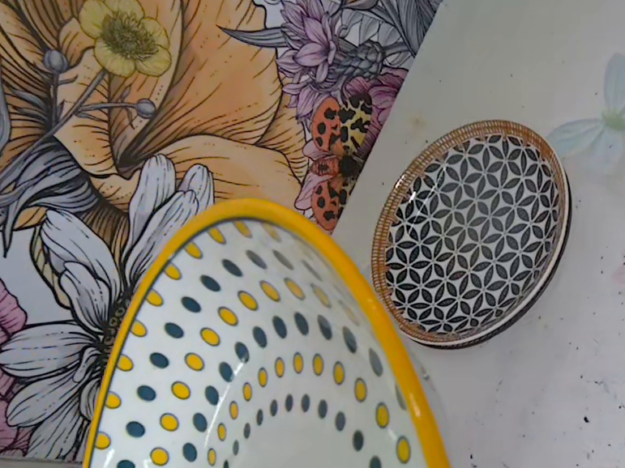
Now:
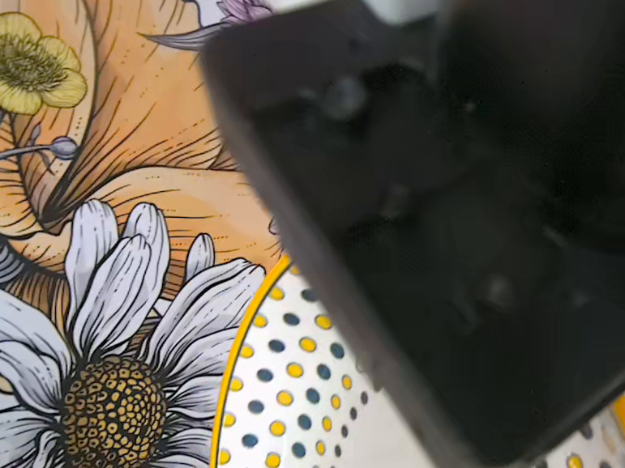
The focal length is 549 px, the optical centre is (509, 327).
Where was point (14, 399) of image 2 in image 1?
[69, 313]
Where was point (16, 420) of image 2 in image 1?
[68, 332]
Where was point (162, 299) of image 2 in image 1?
hidden
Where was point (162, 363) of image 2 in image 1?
hidden
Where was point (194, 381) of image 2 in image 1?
hidden
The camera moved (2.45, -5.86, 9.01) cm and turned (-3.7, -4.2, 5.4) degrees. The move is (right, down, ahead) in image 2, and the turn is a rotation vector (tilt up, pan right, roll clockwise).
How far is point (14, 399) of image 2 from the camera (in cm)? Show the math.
In image 1: (69, 313)
Lens distortion: small
Corrected for the turn = (69, 313) rotated by (3.7, 4.2, -5.4) degrees = (130, 317)
Disparity in x = 130 - 14 = 116 px
Pixels from centre = 130 - 509 = -379 px
Depth = (focal length * move right - pixels from centre * move ahead) / disparity = (549 * 2.45 - (-379) * 9.01) / 116 = (1345.05 - (-3414.79)) / 116 = 4759.84 / 116 = 41.0 cm
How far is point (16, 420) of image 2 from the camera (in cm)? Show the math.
In image 1: (68, 332)
Lens distortion: small
Corrected for the turn = (68, 332) rotated by (3.7, 4.2, -5.4) degrees = (132, 335)
Disparity in x = 132 - 16 = 116 px
Pixels from centre = 132 - 509 = -377 px
Depth = (focal length * move right - pixels from centre * move ahead) / disparity = (549 * 2.45 - (-377) * 9.01) / 116 = (1345.05 - (-3396.77)) / 116 = 4741.82 / 116 = 40.9 cm
